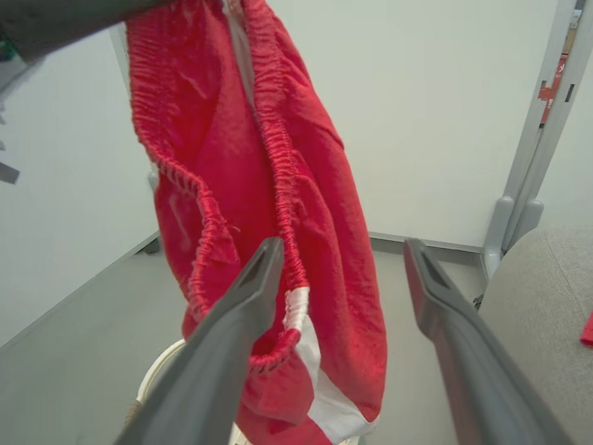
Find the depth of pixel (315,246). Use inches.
Around 5.5 inches
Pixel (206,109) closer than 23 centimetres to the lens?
Yes
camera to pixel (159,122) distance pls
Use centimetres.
Around 12.3 centimetres
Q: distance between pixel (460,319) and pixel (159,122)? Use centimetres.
Around 12.4 centimetres
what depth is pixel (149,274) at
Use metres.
Around 0.915 metres
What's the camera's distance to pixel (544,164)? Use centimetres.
Around 61.8 centimetres
